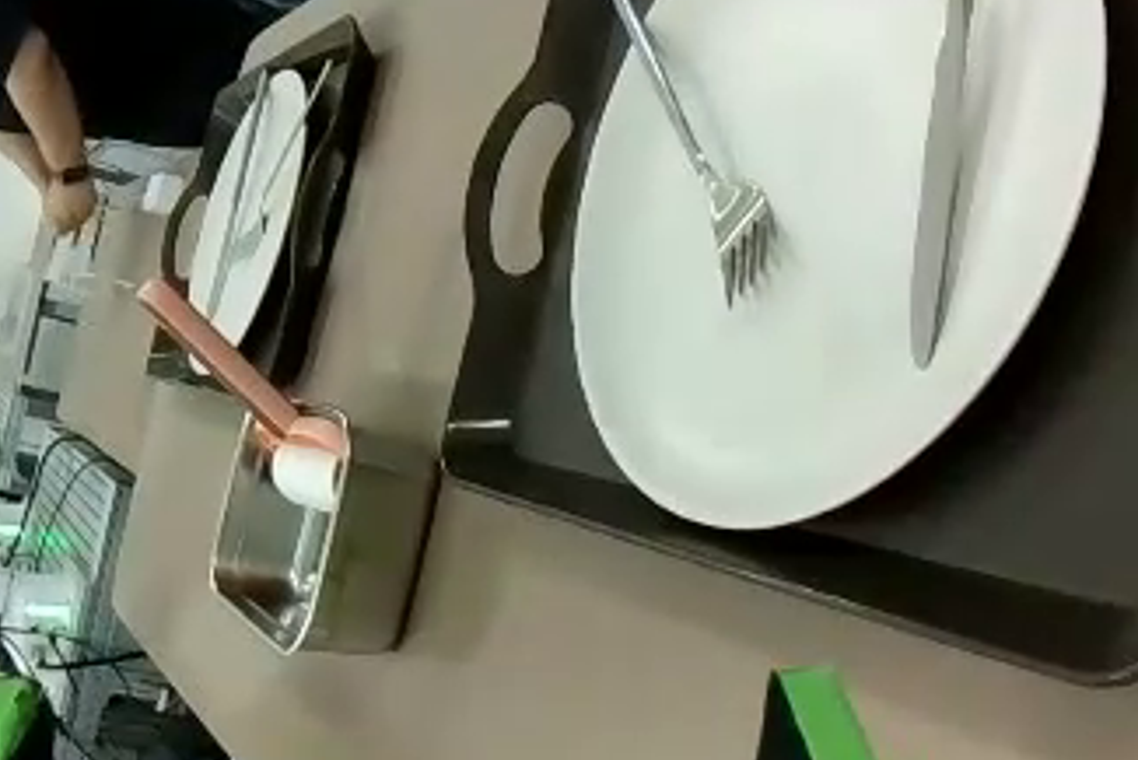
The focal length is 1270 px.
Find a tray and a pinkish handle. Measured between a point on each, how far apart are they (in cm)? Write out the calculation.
Tray: pixel (1055, 537), depth ≈ 30.8 cm
Pinkish handle: pixel (187, 323), depth ≈ 65.5 cm
Offset across the image ≈ 30.2 cm
Depth offset = 65.5 - 30.8 = 34.7 cm
Total distance = √(offset across the image² + depth offset²) = √(30.2² + 34.7²) = 46.0 cm
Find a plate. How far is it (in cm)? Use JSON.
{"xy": [754, 415], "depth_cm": 41.8}
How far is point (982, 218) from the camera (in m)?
0.342
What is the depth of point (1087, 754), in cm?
28.4
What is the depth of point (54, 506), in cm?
261.4
